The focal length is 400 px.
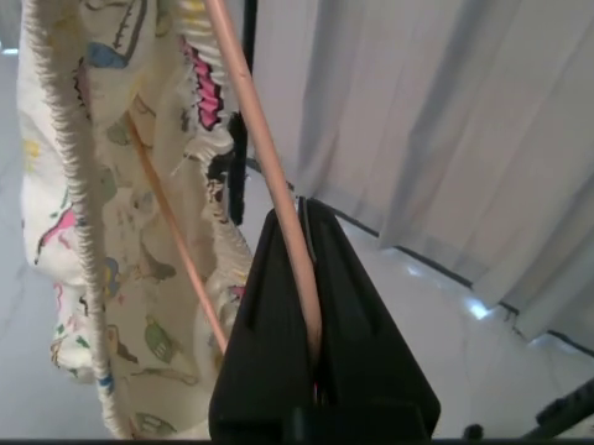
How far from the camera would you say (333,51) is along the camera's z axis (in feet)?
4.344

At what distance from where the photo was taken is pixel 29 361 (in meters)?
1.072

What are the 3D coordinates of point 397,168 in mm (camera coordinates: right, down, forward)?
(342, -185, 1419)

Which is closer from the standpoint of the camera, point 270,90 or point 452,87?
point 452,87

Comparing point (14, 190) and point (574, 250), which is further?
point (14, 190)

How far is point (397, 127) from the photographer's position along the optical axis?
136.0 cm

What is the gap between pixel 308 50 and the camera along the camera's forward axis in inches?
52.51

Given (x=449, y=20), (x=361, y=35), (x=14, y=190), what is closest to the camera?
(x=449, y=20)

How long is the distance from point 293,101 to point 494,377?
113.8 cm

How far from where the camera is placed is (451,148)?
1.315m

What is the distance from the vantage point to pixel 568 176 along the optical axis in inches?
45.07

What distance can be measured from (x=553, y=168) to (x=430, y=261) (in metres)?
0.534

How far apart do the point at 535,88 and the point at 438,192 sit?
43.5 centimetres

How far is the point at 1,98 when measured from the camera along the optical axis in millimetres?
1999

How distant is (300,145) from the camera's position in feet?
5.128

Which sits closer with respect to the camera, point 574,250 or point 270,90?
point 574,250

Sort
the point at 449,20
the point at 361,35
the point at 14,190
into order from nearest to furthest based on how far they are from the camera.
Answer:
the point at 449,20, the point at 361,35, the point at 14,190

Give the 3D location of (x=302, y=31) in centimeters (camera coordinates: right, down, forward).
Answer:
(1.5, -62.5, 131.7)

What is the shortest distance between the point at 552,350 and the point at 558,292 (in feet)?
0.836

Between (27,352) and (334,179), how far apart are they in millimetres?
1217

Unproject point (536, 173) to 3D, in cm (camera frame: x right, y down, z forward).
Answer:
(68.4, -14.0, 120.7)

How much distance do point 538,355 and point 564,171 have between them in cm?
60.7

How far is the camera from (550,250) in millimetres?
1247
